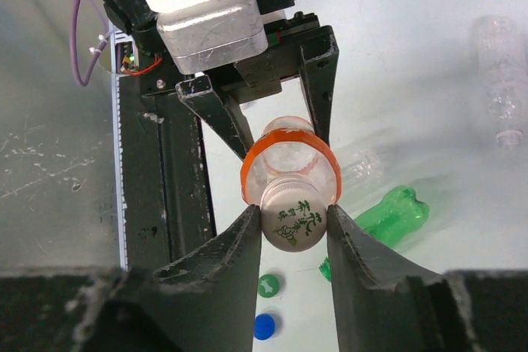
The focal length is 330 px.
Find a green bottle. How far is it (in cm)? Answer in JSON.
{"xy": [395, 218], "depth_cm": 40.8}
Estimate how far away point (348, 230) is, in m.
0.107
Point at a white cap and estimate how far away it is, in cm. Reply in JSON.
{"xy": [293, 208], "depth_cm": 13.9}
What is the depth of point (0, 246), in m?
0.448
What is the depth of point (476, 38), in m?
0.554
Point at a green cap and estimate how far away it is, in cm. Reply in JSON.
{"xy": [269, 283], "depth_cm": 42.4}
